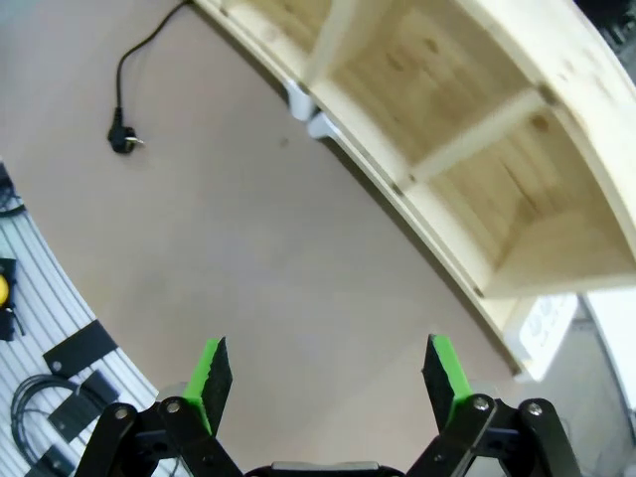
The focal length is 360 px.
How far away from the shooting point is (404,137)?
484 mm

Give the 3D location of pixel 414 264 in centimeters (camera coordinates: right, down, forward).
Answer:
(14.5, 2.8, 53.3)

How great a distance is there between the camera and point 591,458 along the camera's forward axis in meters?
1.485

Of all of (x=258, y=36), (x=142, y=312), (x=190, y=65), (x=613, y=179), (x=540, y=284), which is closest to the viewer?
(x=613, y=179)

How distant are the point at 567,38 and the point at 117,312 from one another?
599 millimetres

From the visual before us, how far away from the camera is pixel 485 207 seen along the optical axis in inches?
20.05

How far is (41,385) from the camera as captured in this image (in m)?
0.447

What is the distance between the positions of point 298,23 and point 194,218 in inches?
12.95

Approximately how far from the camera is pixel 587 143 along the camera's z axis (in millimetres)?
225

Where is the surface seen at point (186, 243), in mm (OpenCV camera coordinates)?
(-173, -3, 448)

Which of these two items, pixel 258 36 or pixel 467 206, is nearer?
pixel 258 36

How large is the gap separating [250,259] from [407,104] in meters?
0.318

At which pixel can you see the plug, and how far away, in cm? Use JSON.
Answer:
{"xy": [124, 141], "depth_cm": 41.8}

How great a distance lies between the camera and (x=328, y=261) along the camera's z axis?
49.8 cm

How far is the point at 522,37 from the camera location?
21.9 cm

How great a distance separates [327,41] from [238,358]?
1.321ft

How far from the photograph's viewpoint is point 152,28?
480 mm

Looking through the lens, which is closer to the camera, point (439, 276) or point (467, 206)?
point (467, 206)
